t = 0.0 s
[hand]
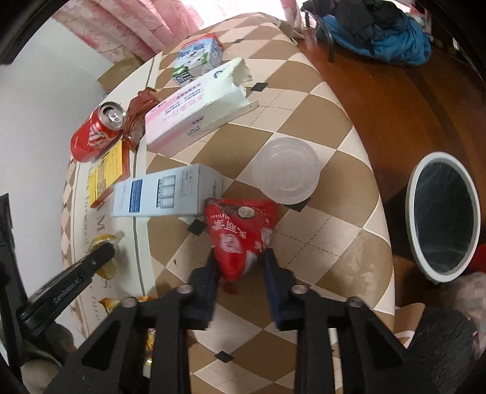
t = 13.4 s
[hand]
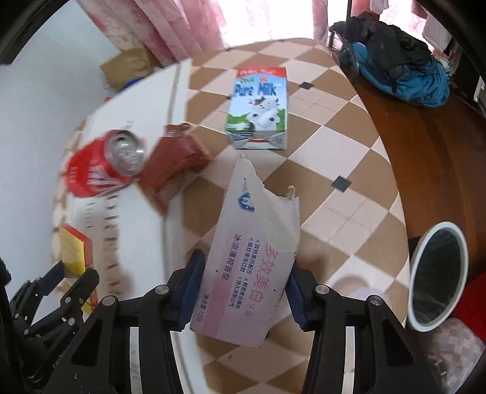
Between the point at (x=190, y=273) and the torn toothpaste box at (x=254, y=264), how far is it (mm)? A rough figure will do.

34

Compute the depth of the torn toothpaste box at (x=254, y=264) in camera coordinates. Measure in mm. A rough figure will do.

98

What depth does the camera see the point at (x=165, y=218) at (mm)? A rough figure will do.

172

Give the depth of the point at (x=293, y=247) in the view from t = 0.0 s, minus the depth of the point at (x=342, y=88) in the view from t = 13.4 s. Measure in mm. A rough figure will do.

-41

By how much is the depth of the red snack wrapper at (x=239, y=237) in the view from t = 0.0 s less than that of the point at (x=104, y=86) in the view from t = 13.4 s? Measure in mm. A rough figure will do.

527

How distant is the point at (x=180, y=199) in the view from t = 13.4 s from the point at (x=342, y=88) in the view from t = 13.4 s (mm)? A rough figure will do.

212

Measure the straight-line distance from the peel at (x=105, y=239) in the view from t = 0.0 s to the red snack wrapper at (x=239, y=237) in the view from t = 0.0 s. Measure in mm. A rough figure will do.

158

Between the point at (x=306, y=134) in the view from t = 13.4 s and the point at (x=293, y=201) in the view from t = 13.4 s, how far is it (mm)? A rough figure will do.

88

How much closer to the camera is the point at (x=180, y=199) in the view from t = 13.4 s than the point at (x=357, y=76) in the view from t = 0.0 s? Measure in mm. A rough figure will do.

356

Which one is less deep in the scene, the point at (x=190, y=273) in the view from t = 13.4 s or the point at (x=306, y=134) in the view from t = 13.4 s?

point at (x=190, y=273) in the view from t = 13.4 s

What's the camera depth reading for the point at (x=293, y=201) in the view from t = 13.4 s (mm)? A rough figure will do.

105

